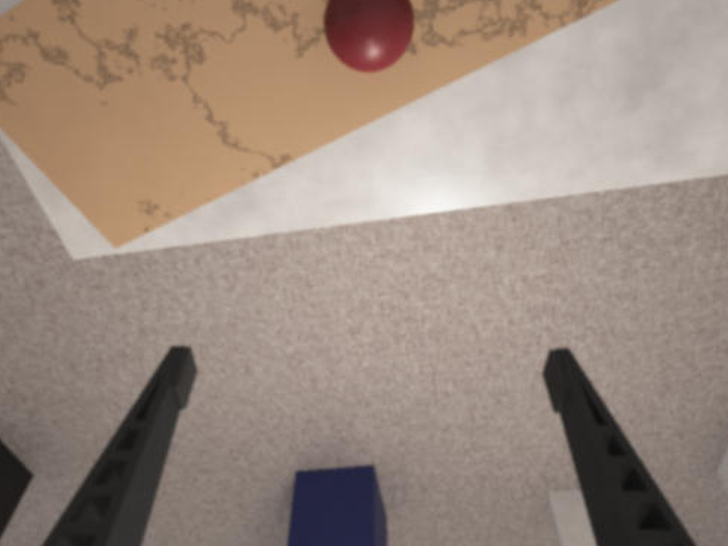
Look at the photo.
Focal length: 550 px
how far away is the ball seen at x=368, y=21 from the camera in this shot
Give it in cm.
38.3
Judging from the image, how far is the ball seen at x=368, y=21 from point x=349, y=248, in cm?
121.6
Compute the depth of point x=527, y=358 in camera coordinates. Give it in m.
1.858
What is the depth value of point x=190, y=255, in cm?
161.4
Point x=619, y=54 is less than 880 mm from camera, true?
Yes
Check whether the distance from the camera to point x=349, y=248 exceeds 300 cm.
No
